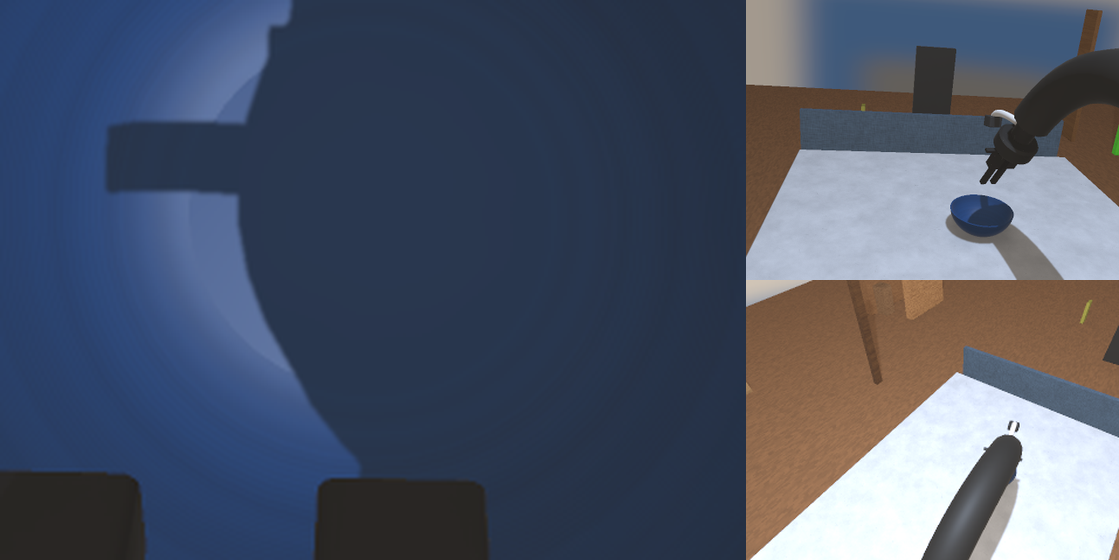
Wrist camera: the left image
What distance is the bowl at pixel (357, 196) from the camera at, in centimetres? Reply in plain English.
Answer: The bowl at pixel (357, 196) sits 22 cm from the camera.
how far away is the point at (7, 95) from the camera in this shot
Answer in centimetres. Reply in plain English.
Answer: Looking through the camera, the point at (7, 95) is about 21 cm away.
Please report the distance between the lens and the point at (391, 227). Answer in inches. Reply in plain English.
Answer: The z-distance from the camera to the point at (391, 227) is 9 in.
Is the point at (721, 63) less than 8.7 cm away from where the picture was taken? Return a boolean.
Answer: False
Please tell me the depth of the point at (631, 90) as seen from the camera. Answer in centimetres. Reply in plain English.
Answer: The point at (631, 90) sits 21 cm from the camera.
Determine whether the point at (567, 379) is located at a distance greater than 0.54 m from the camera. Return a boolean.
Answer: False
